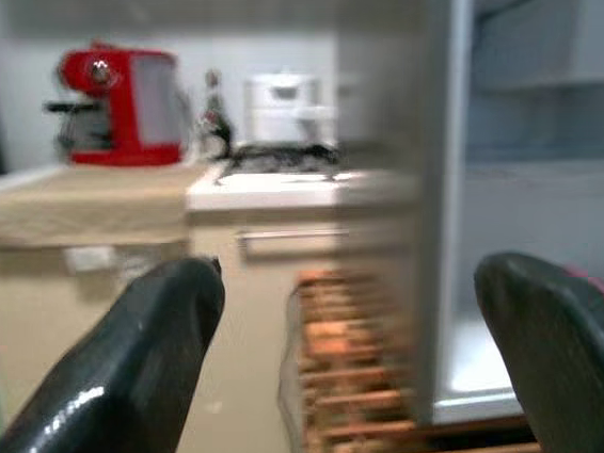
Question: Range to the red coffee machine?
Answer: about 100.2 centimetres

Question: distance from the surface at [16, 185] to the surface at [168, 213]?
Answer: about 28.1 centimetres

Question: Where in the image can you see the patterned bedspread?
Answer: not in view

